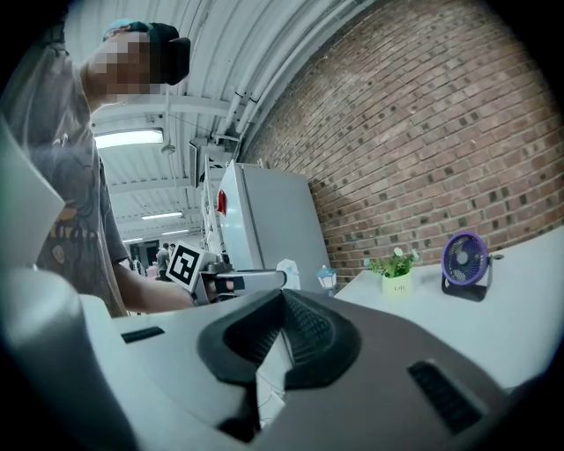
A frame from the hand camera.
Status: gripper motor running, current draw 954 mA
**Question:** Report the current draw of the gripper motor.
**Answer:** 954 mA

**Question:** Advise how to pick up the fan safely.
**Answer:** Grip it by its base or outer frame and keep clear of the blades.

**Question:** Depth to the potted plant at x=394, y=272, please. Use cm. Just the number.
**Answer:** 40.6

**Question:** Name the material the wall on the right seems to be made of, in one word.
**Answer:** Brick

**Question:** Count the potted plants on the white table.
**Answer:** One

